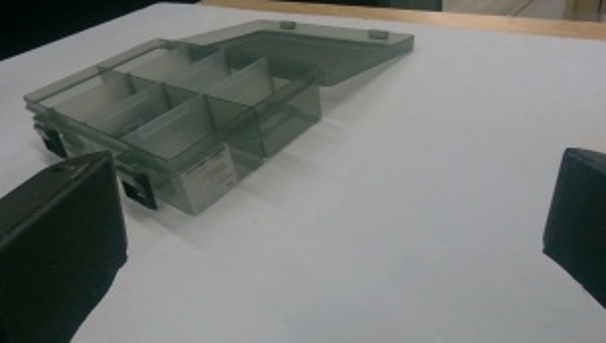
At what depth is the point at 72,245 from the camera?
7.3 centimetres

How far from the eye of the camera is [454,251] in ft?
0.65

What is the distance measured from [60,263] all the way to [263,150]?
0.686 feet

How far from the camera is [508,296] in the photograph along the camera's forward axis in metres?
0.17

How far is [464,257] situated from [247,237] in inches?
4.27

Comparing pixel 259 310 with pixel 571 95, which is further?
pixel 571 95

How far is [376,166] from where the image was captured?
10.30 inches

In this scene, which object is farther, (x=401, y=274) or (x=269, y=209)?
(x=269, y=209)

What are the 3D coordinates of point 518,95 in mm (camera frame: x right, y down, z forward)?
(151, -54, 301)

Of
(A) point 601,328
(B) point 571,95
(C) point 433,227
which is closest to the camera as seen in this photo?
(A) point 601,328

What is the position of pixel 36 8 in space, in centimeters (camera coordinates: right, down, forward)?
(-48.9, -29.9, 78.2)

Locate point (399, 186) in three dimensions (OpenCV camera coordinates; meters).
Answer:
(0.055, 0.008, 0.243)

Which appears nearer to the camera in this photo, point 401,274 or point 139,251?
point 401,274

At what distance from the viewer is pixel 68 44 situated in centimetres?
59.2

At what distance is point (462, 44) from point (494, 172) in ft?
0.64

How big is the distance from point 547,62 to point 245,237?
0.28 meters

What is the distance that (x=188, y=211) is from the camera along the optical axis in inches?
9.72

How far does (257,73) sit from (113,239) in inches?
9.73

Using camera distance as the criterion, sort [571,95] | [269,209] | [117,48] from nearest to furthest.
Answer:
1. [269,209]
2. [571,95]
3. [117,48]

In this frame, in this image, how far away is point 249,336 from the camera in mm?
179

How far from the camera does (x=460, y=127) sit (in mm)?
281

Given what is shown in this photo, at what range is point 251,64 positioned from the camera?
0.34 meters

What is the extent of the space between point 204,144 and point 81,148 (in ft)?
0.40
